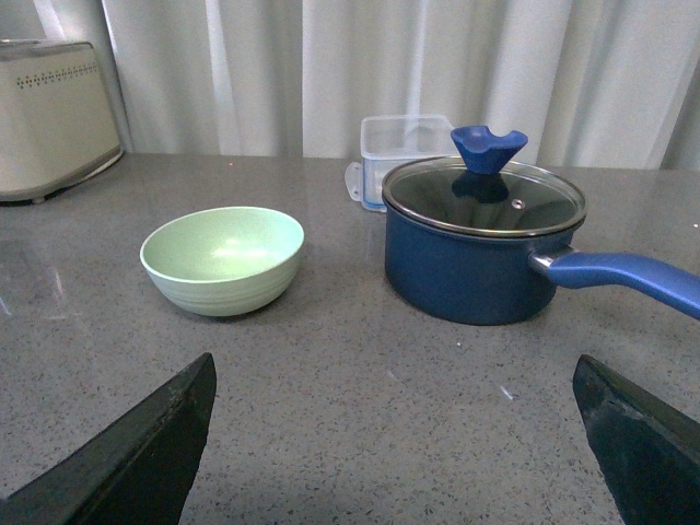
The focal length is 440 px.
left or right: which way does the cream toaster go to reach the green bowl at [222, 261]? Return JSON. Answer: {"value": "right"}
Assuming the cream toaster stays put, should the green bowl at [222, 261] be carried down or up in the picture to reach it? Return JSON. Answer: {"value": "up"}
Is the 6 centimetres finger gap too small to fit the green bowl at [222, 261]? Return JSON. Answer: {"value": true}
